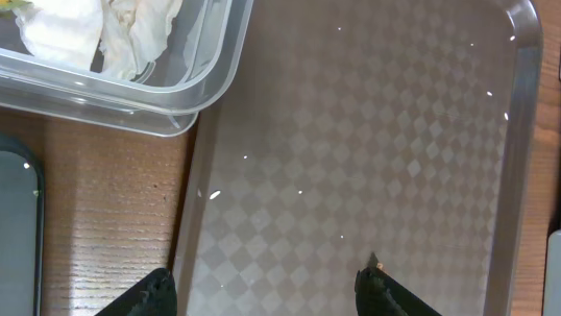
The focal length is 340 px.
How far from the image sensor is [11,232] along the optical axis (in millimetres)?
157

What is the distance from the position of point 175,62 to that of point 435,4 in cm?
22.2

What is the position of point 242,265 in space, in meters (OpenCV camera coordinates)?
(-0.024, 0.067, 0.210)

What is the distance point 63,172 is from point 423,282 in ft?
0.890

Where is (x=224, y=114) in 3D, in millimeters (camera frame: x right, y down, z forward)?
(-34, -27, 206)

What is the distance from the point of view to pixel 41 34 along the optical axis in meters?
0.132

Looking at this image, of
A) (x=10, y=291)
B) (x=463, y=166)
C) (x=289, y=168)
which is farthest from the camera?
(x=463, y=166)

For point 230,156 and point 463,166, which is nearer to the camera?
point 230,156

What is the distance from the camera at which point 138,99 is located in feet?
0.311

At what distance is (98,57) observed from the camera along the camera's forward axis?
5.98 inches

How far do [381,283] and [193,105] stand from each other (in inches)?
2.80

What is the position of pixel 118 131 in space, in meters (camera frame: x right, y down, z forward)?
(-0.089, -0.014, 0.181)

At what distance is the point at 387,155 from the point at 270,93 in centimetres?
10.5

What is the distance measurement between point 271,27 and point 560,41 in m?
0.334

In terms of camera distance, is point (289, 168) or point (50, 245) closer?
point (50, 245)

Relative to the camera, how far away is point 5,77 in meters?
0.087

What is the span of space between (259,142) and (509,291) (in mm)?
267

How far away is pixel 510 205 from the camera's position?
1.037 feet

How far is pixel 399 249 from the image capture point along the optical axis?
268mm

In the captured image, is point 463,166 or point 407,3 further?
point 463,166

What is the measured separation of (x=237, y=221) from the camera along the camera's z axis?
0.209m

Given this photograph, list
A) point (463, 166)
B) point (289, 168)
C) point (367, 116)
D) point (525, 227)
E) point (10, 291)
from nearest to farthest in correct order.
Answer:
point (10, 291), point (289, 168), point (367, 116), point (463, 166), point (525, 227)

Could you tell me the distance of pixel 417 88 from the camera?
0.276 metres
